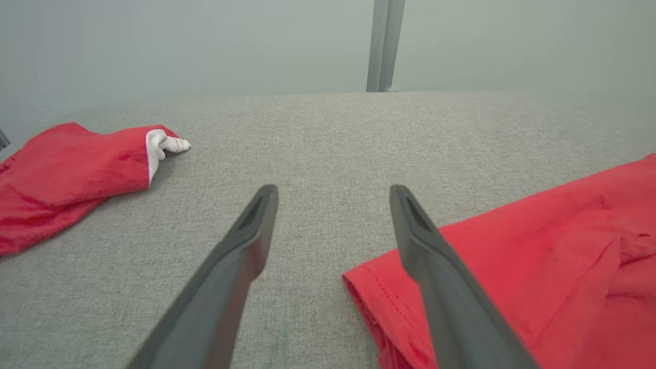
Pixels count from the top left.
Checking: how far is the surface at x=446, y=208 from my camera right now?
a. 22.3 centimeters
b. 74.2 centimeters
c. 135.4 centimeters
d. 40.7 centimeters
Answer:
a.
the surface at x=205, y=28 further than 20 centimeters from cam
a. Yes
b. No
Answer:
a.
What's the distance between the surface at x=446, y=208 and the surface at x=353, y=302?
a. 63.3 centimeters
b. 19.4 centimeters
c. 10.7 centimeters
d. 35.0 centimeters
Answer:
c.
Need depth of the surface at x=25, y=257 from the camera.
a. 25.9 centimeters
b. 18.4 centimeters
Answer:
b.
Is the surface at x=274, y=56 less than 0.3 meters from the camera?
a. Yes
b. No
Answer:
b.
